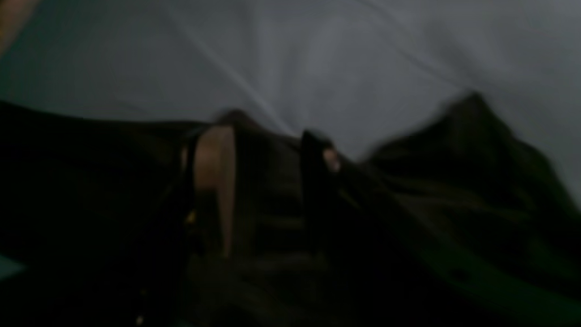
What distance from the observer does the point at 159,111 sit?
1.112ft

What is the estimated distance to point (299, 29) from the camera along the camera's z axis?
1.052ft

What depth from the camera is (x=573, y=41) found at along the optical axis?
0.248 metres

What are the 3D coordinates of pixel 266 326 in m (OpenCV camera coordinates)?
(-0.017, 0.112, 0.214)

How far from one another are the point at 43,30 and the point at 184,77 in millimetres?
330

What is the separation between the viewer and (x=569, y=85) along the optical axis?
0.777ft

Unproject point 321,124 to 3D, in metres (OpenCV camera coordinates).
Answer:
(0.026, -0.033, 0.271)

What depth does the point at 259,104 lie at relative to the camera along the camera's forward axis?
11.81 inches

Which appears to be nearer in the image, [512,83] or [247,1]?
[512,83]

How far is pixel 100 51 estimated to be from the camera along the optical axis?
40.7cm

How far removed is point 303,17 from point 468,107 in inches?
7.22

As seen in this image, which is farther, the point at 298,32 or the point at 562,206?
the point at 298,32

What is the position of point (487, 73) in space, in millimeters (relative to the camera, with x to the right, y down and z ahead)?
(153, -71, 254)

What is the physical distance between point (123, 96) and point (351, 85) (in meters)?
0.273

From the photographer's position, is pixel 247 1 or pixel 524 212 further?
pixel 247 1

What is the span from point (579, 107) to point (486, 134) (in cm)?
7.0

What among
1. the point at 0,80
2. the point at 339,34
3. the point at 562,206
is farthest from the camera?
the point at 0,80

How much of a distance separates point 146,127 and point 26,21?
410 millimetres

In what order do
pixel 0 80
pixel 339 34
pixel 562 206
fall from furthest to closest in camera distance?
pixel 0 80 > pixel 339 34 > pixel 562 206

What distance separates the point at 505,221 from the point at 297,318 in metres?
0.149

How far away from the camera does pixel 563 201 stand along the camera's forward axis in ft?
0.681

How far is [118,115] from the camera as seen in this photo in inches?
13.99

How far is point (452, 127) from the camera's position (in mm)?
232
